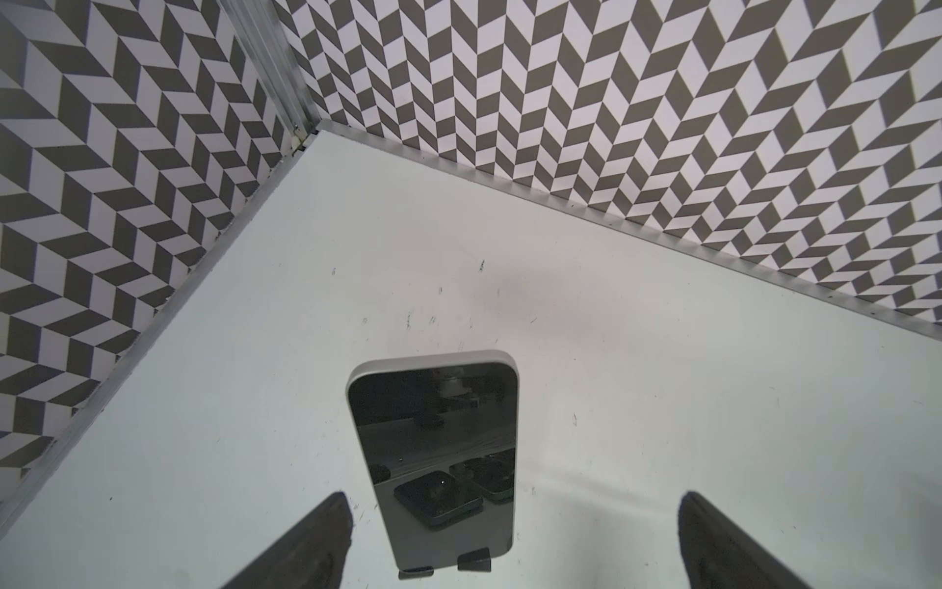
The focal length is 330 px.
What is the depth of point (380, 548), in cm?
24.7
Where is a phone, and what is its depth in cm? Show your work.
Position in the image: (433, 495)
Opposite edges: (409, 511), (470, 485)
Size in pixels = √((470 - 409)² + (511 - 485)²) = 66 px
Actual size ≈ 3.7 cm
Depth = focal length × actual size / size in pixels = 330 × 3.7 / 66 = 18.5 cm
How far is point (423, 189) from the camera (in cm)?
39.1
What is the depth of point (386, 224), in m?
0.36
